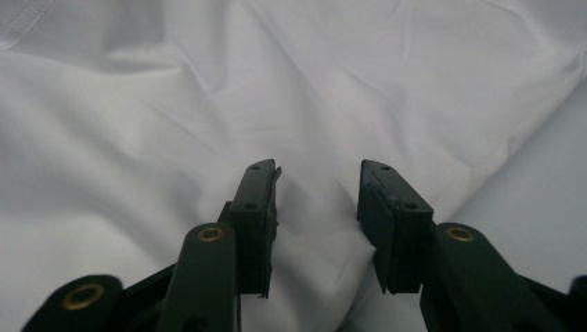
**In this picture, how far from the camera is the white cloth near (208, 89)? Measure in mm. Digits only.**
166

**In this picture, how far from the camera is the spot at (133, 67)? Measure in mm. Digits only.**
170

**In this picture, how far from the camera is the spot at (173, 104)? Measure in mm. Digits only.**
164

